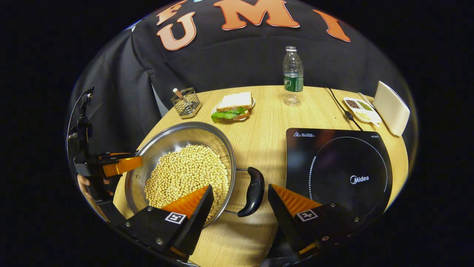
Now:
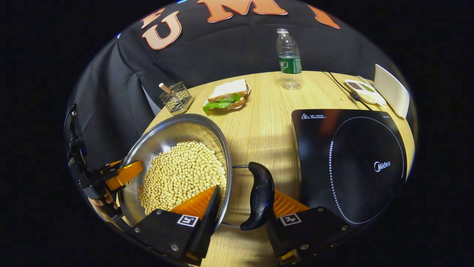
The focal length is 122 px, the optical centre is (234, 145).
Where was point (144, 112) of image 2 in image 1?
[151, 110]
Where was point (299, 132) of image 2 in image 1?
[289, 146]
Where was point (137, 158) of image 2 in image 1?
[148, 154]
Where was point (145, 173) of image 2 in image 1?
[153, 169]
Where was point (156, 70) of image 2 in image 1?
[167, 70]
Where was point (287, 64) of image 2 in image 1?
[291, 82]
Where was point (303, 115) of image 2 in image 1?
[296, 133]
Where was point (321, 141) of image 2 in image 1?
[307, 156]
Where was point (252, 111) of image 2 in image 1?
[254, 123]
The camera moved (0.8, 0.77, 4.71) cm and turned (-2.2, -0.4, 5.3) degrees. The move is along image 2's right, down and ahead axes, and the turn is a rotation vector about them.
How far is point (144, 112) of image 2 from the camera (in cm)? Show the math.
In image 1: (151, 110)
Lens distortion: too large to triangulate
Depth ≈ 75.4 cm
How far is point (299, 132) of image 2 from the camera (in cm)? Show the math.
In image 1: (289, 146)
Lens distortion: too large to triangulate
Depth ≈ 16.0 cm
